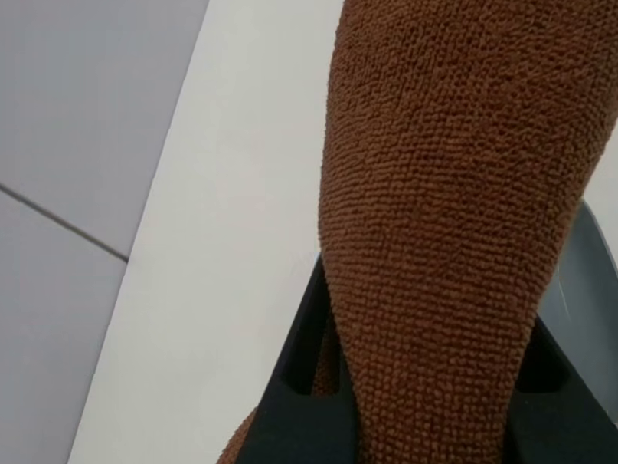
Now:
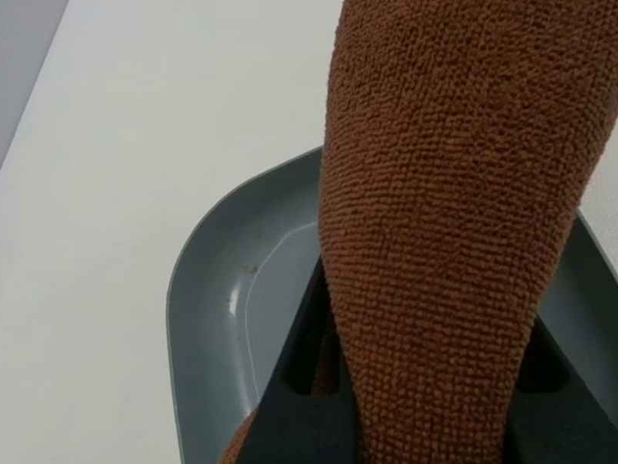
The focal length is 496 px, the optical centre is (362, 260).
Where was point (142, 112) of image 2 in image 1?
[254, 163]
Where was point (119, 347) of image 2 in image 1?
[251, 342]
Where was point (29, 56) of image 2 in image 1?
[161, 118]
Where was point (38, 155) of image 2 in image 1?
[173, 196]
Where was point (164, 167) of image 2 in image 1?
[275, 207]
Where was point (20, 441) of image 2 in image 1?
[180, 409]
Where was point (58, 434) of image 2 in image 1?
[209, 404]
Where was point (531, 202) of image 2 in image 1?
on the gripper
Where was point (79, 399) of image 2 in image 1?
[223, 380]
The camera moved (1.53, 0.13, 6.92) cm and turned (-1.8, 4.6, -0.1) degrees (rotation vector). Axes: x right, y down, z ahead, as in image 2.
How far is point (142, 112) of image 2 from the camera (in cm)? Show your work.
In image 1: (254, 163)
Lens distortion: small
With the camera's turn undone = (254, 163) rotated by (1.8, -4.6, 0.1) degrees = (211, 144)
Shift in x = 211 - 142 = 69 px
Pixels from centre = 211 - 362 = -151 px
Depth = (focal length × move right - pixels from centre × move ahead) / shift = (496 × 1.53 - (-151) × 6.92) / 69 = (758.88 - (-1044.92)) / 69 = 1803.8 / 69 = 26.1 cm
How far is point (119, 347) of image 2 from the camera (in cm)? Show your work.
In image 1: (251, 342)
Lens distortion: small
With the camera's turn undone = (251, 342) rotated by (1.8, -4.6, 0.1) degrees = (209, 327)
Shift in x = 209 - 119 = 90 px
Pixels from centre = 209 - 362 = -153 px
Depth = (focal length × move right - pixels from centre × move ahead) / shift = (496 × 1.53 - (-153) × 6.92) / 90 = (758.88 - (-1058.76)) / 90 = 1817.64 / 90 = 20.2 cm
